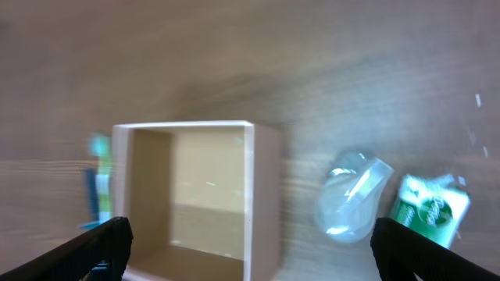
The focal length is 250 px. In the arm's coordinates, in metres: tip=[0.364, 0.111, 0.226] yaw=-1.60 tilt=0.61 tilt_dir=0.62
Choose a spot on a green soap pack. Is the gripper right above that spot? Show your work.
Green soap pack: pixel (431, 205)
Spot straight below the gripper: (323, 176)
Gap right in the picture ≈ 0.106 m
Gap up in the picture ≈ -0.022 m
Picture right, in the arm's axes = (cos(yaw), sin(yaw)) = (cos(-1.60), sin(-1.60)) = (-0.029, -1.000)
Picture up, in the arm's axes = (-sin(yaw), cos(yaw)) = (1.000, -0.029)
Move = gap right · picture right + gap up · picture up = 0.106 · (-0.029, -1.000) + (-0.022) · (1.000, -0.029) = (-0.025, -0.105) m
New position = tip + move = (0.364, 0.111) + (-0.025, -0.105) = (0.339, 0.006) m
Length of the move = √((-0.025)² + (-0.105)²) = 0.108 m
Lined up (within 0.02 m)? 0.108 ≥ 0.02, so no
